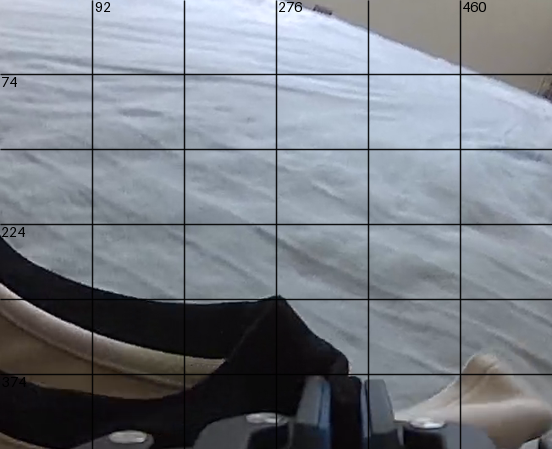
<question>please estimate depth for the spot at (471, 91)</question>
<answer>48.3 inches.</answer>
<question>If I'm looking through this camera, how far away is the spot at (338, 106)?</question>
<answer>32.5 inches.</answer>
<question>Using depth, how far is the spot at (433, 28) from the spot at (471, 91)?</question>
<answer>53.5 inches.</answer>
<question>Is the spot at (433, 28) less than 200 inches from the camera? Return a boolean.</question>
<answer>True</answer>
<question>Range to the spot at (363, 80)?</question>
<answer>39.4 inches.</answer>
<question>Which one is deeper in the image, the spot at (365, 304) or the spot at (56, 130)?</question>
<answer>The spot at (56, 130).</answer>
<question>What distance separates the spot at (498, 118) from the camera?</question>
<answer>41.6 inches.</answer>
